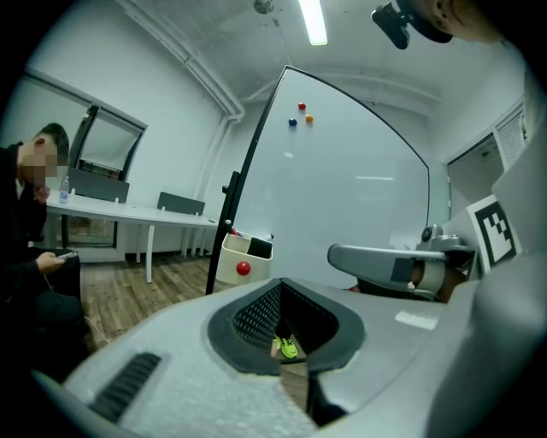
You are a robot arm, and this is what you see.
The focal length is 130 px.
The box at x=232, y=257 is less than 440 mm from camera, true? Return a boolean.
true
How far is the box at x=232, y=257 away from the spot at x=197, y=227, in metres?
1.621
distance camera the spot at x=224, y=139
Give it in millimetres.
2151
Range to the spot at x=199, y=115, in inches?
62.8
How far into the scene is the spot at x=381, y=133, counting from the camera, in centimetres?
46.7
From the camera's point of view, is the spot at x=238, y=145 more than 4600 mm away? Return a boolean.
false
